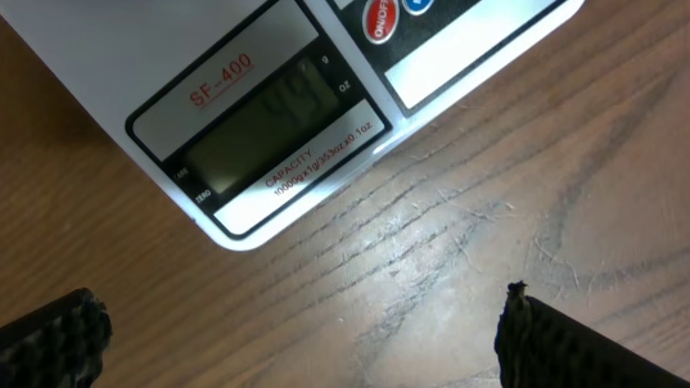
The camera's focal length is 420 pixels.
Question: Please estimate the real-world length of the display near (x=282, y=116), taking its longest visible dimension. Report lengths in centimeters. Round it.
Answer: 5 cm

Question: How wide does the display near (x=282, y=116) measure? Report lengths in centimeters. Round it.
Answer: 2 cm

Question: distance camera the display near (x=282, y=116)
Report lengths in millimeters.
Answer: 136 mm

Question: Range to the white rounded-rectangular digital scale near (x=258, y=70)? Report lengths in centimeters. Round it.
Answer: 13 cm

